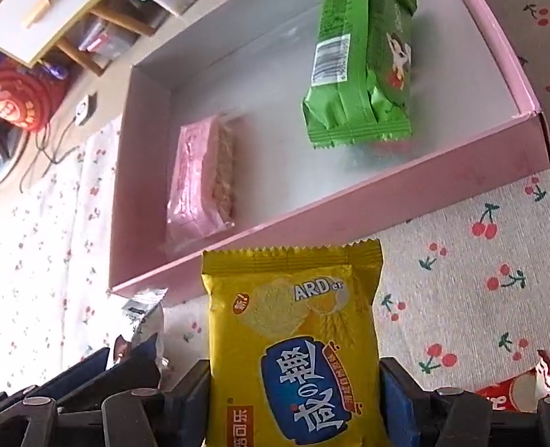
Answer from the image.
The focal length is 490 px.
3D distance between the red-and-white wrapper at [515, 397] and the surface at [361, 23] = 192 millimeters
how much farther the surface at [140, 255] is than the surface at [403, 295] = 83 millimeters
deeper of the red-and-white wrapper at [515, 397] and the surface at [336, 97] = the surface at [336, 97]
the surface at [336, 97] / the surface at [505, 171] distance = 89 millimeters
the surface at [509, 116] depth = 219 millimeters
